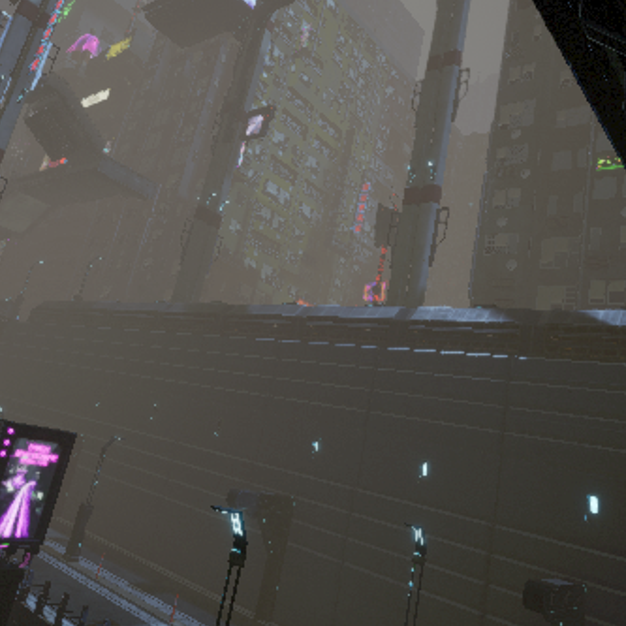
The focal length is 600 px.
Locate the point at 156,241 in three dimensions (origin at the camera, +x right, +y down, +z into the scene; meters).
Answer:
(-15.49, -7.31, 59.12)

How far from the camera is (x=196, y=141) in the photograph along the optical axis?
61.1 meters

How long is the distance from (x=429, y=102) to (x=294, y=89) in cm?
3674

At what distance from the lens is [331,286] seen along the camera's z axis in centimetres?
7389

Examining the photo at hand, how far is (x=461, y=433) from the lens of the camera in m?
23.5

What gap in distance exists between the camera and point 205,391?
3318 centimetres

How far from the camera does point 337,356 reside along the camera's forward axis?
2826 centimetres

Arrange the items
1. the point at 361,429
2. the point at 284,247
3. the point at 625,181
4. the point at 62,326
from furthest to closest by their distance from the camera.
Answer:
the point at 284,247 > the point at 62,326 > the point at 625,181 > the point at 361,429

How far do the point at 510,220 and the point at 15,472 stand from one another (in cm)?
2896

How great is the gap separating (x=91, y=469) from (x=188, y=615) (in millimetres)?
15960

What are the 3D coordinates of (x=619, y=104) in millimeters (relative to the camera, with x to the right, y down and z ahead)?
(3951, -2716, 7555)

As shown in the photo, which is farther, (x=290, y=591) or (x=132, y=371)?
(x=132, y=371)

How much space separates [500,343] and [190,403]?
58.3 feet

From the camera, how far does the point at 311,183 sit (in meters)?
70.9

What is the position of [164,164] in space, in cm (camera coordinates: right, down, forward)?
(-1636, -1656, 6481)

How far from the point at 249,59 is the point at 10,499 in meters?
38.6

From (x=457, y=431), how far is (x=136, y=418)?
20.8 metres

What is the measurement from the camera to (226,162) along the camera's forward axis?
151 ft

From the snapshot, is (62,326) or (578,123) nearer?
(578,123)

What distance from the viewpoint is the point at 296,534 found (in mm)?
26900

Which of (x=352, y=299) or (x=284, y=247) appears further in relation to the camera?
(x=352, y=299)

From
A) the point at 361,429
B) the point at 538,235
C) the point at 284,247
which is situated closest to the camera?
the point at 361,429

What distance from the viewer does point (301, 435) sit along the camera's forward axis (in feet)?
93.6
